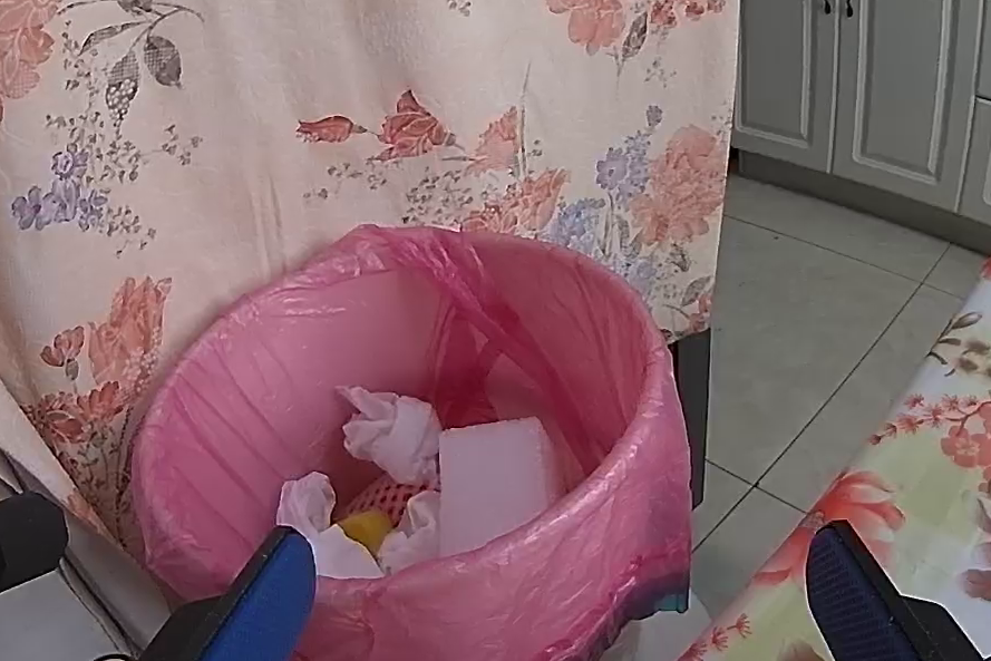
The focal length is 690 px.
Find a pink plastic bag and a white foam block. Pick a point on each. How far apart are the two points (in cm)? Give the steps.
Pink plastic bag: at (448, 657), depth: about 21.5 cm
White foam block: at (498, 470), depth: about 32.2 cm
Difference across the image: about 4.8 cm
Depth difference = 32.2 - 21.5 = 10.7 cm
Straight-line distance = sqrt(difference across the image^2 + depth difference^2) = sqrt(4.8^2 + 10.7^2) = 11.7 cm
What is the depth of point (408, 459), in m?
0.381
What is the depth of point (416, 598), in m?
0.196
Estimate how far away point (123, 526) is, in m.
0.312
